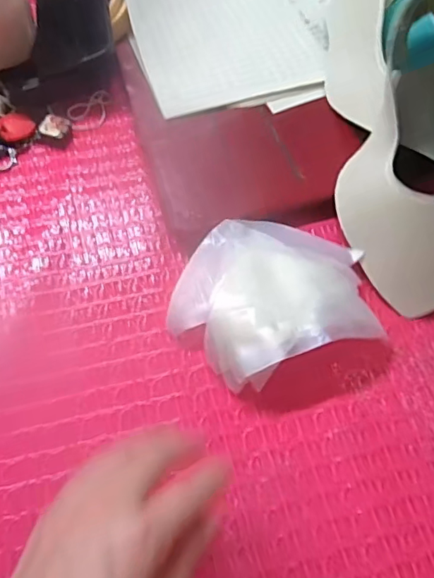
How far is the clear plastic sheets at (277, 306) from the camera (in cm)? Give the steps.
Opposite edges: (166, 324), (381, 324)
Real size ≈ 16.3 cm
Size in pixels = 381 - 166 = 215 px
Focal length ≈ 520 px
Distance = focal length * real size / size in pixels = 520 * 16.3 / 215 = 39.4 cm
